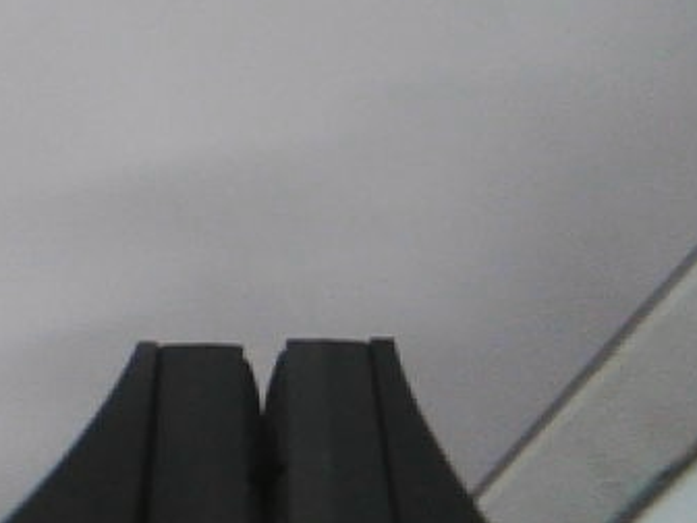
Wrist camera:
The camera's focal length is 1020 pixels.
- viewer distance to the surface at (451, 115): 18.7 cm
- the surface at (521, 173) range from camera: 18.6 cm
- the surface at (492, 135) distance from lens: 18.6 cm
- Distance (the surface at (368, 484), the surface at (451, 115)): 10.9 cm
